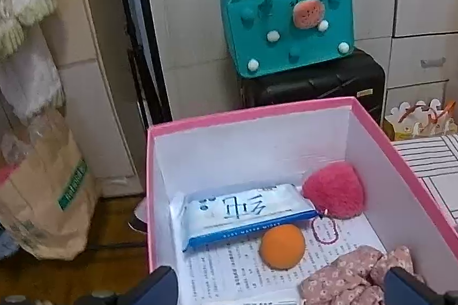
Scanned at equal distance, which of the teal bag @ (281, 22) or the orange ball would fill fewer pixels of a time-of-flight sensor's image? The orange ball
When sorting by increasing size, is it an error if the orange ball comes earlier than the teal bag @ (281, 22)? No
